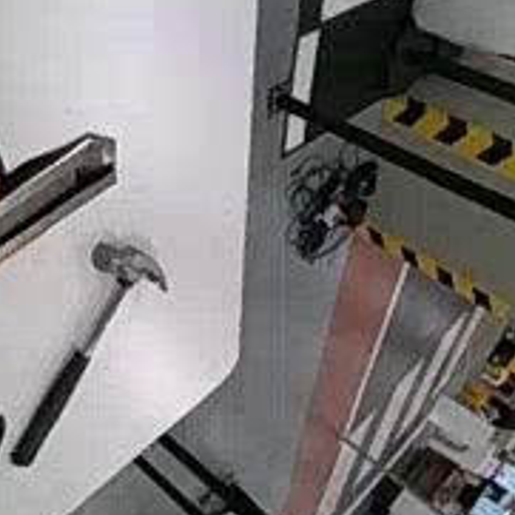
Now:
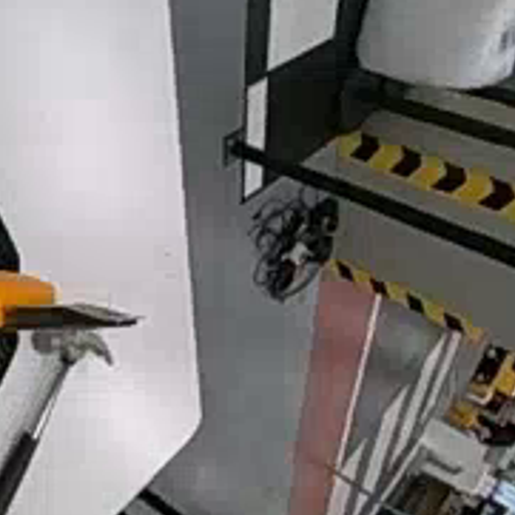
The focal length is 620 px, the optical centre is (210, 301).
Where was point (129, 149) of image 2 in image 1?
[206, 71]
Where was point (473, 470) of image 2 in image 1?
[479, 450]
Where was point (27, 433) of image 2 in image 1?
[78, 352]
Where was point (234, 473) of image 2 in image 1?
[246, 429]
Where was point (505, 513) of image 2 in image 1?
[504, 496]
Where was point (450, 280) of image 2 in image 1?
[489, 252]
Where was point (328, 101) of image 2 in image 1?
[378, 59]
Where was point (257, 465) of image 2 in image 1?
[269, 423]
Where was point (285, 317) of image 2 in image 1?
[313, 279]
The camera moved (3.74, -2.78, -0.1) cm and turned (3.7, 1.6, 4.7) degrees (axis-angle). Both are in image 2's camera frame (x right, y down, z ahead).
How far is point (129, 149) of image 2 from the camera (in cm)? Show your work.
Match in image 1: (206, 71)
Lens distortion: small
With the camera's turn undone = (206, 71) rotated by (-3.7, -1.6, -4.7) degrees = (172, 117)
Disparity in x = 172 − 129 = 43 px
Pixels from centre = 172 − 210 = -38 px
Depth = (focal length × move right − pixels from centre × move ahead) ÷ disparity = (620 × 3.74 − (-38) × (-0.1)) ÷ 43 = (2318.8 − 3.8) ÷ 43 = 2315 ÷ 43 = 53.8 cm
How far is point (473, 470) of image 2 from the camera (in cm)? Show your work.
Match in image 1: (479, 450)
Lens distortion: small
With the camera's turn undone = (479, 450) rotated by (-3.7, -1.6, -4.7) degrees = (476, 469)
Disparity in x = 476 − 473 = 3 px, too small to triangulate
Estimated depth ≈ 915.2 cm
